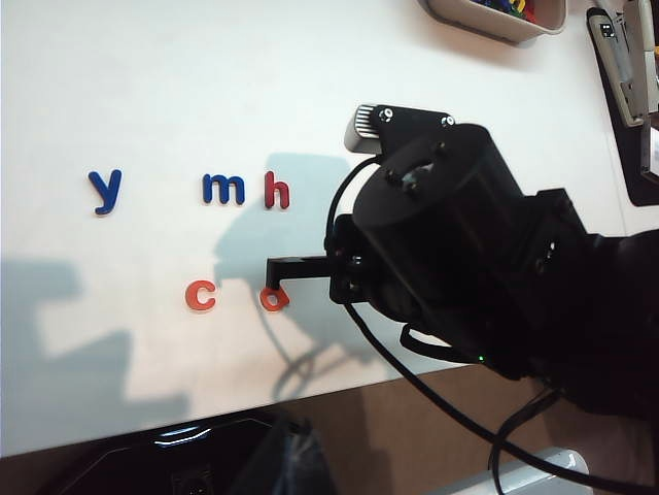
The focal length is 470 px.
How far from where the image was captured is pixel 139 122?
373mm

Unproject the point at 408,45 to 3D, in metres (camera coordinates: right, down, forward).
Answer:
(0.075, -0.218, 0.504)

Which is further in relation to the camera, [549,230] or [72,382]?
[72,382]

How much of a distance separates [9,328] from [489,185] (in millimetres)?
322

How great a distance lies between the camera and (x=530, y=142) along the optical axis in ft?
1.837

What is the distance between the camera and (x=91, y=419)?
12.80 inches

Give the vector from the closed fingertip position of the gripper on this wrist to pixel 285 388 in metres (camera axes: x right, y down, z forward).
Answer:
(-0.034, 0.077, 0.291)

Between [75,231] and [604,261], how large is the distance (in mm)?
334

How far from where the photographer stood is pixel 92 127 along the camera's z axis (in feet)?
1.173

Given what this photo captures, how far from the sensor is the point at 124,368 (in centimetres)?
33.9

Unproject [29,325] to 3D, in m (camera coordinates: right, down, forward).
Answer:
(-0.210, 0.052, 0.319)

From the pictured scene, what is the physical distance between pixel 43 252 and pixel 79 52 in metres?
0.158

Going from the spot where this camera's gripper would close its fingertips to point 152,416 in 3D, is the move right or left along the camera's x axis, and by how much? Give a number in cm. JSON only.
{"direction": "left", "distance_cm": 12.5}

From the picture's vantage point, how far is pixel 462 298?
0.175 meters

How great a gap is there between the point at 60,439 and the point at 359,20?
17.77 inches

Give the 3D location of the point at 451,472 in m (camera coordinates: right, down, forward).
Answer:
(0.321, 0.635, 1.334)

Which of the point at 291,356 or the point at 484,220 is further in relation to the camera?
the point at 291,356

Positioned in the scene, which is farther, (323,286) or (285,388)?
(323,286)

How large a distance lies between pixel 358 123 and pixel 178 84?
0.198 meters

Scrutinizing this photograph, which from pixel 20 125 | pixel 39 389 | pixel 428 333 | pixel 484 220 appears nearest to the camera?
pixel 484 220

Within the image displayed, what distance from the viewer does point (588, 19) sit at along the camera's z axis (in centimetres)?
64.9

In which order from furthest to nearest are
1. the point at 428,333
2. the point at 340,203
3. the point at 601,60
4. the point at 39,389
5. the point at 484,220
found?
1. the point at 601,60
2. the point at 340,203
3. the point at 39,389
4. the point at 428,333
5. the point at 484,220

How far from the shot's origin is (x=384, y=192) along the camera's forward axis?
0.185 meters

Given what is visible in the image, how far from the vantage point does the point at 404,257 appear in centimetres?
16.9

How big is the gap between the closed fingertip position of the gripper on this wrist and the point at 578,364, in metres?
0.118

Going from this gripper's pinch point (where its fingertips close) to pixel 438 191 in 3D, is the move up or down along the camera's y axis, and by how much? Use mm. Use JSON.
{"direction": "up", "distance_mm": 57}

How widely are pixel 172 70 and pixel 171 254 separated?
0.155 m
